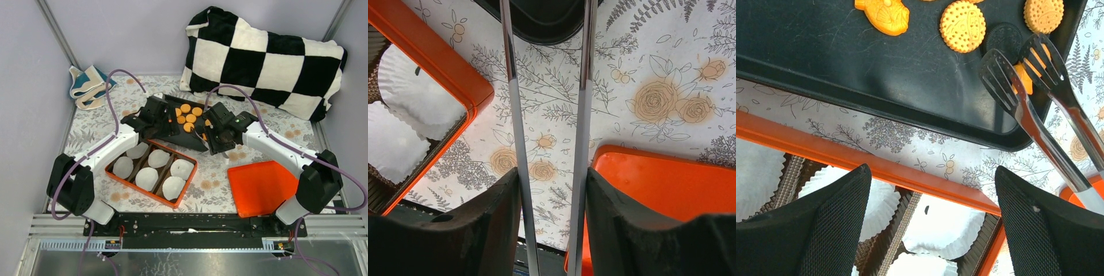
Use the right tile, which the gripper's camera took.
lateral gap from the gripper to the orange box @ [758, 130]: left: 130 mm
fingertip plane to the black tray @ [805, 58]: 113 mm
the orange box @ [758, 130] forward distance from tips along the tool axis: 41 mm
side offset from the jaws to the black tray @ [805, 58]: left: 115 mm
